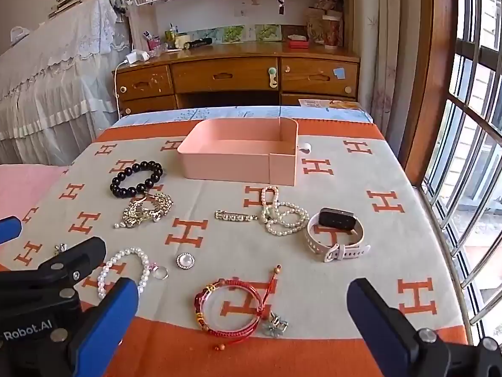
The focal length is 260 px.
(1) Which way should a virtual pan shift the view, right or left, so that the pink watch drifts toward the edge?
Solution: left
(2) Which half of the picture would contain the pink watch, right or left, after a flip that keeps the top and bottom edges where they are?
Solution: left
